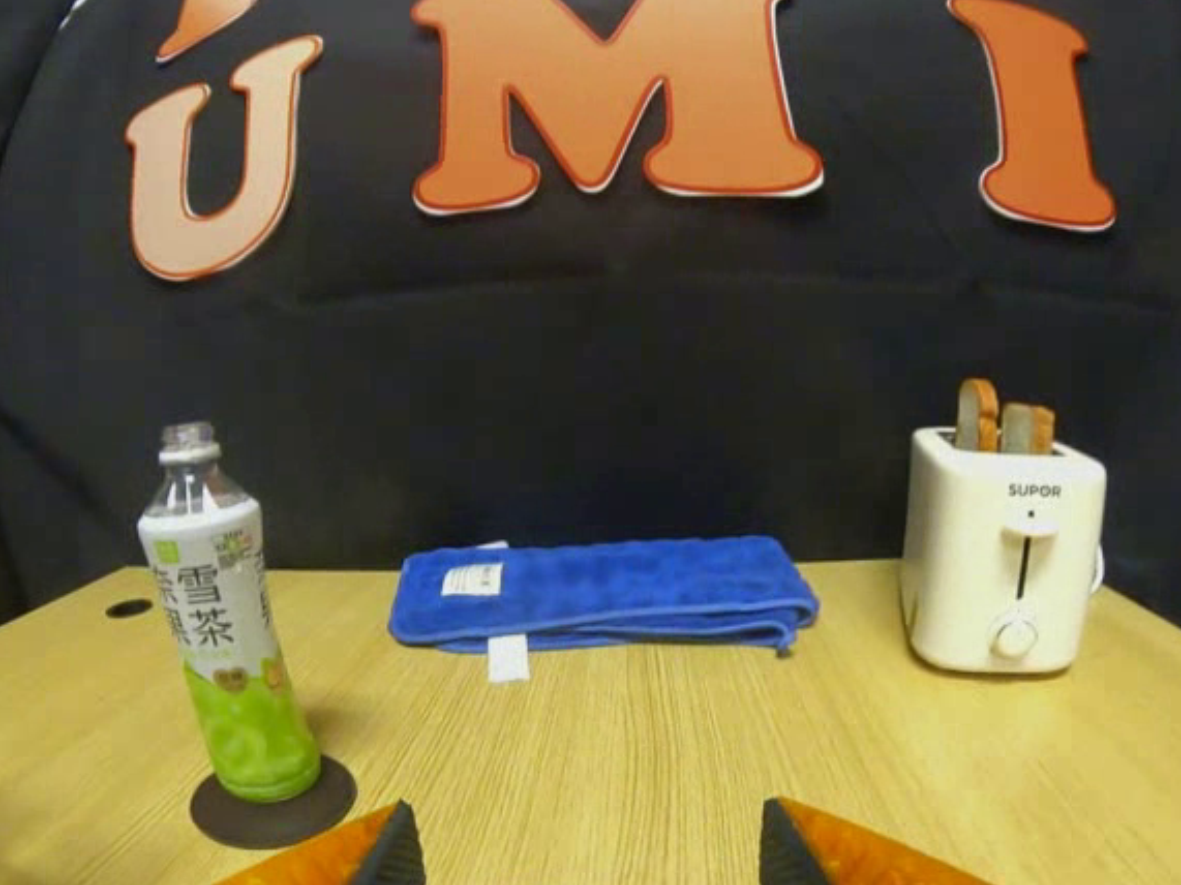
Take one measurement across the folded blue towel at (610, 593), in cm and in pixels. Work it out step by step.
Actual size ≈ 38.5 cm
Edges: (395, 597), (813, 591)
Size in the image = √((813 − 395)² + (597 − 591)²) = 418 px
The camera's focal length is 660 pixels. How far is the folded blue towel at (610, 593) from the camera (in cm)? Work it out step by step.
Depth = focal length × actual size ÷ size in the image = 660 × 38.5 ÷ 418 = 60.8 cm
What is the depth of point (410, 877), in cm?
13.0
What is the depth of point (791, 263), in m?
0.56
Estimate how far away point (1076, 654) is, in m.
0.38
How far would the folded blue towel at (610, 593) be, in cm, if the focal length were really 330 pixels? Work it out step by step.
Depth = focal length × actual size ÷ size in the image = 330 × 38.5 ÷ 418 = 30.4 cm
